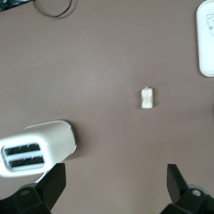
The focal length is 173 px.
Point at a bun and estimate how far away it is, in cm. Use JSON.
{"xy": [147, 98], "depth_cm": 54.7}
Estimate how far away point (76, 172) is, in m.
0.685
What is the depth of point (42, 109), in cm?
66.2
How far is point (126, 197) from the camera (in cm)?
66.7
